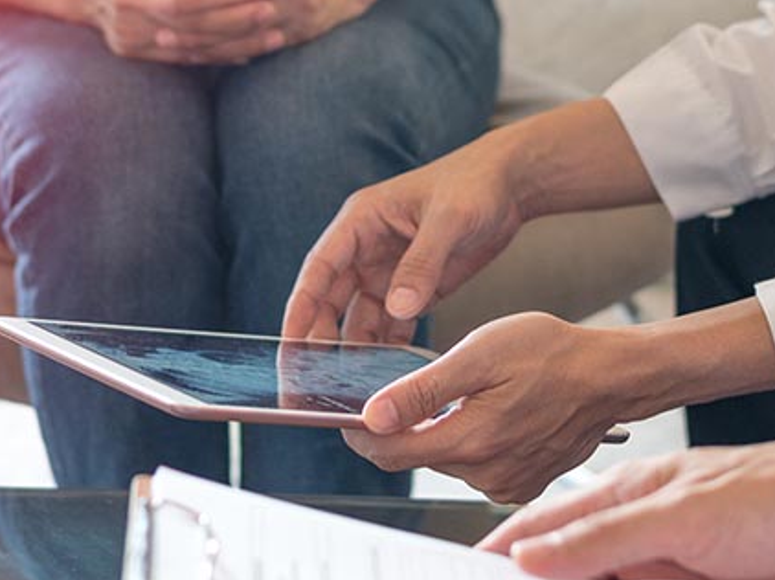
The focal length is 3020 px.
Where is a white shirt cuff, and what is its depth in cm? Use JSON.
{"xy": [682, 133], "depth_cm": 141.7}
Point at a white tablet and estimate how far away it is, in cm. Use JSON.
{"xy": [228, 368], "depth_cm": 123.4}
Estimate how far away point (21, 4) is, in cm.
155.0
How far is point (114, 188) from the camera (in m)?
1.442
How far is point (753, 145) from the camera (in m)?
1.424
